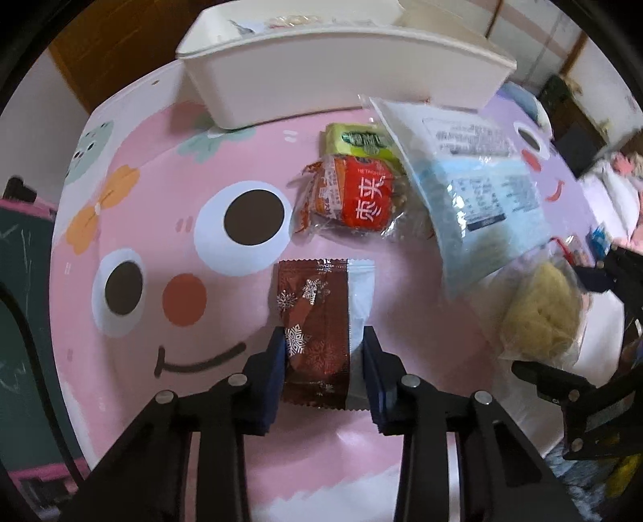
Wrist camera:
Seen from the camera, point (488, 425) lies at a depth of 50 mm.
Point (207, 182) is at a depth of 161 mm.
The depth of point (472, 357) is 129 mm.
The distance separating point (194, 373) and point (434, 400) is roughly 128 mm.
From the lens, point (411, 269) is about 145 mm away.
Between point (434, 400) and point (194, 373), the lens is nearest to point (434, 400).
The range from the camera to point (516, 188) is 132 mm.
